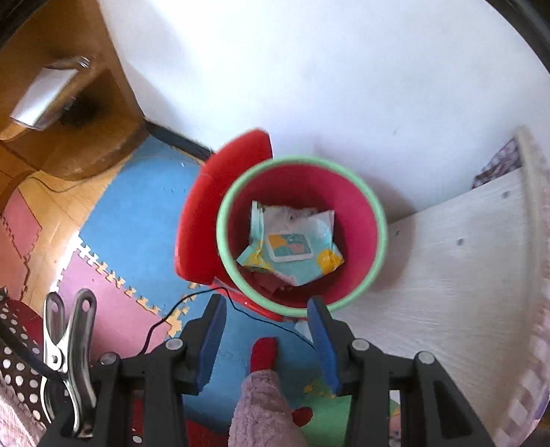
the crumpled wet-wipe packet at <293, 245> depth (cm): 40
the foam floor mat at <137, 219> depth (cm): 75
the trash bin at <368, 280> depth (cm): 30
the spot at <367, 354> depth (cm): 7
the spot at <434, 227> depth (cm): 35
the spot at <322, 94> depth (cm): 36
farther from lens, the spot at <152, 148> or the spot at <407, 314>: spot at <152, 148>
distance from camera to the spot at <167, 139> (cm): 81
